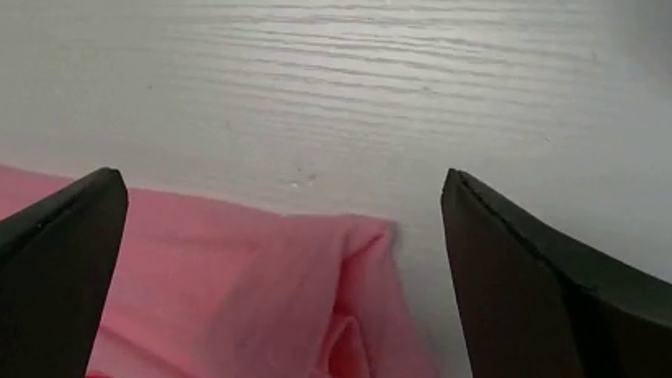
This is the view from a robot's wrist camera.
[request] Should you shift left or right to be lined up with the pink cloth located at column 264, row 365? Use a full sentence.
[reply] For alignment with the pink cloth, the direction of travel is left.
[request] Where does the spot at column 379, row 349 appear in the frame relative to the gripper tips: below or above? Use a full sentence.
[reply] In the frame, the spot at column 379, row 349 is below the gripper tips.
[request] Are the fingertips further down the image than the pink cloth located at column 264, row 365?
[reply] No.
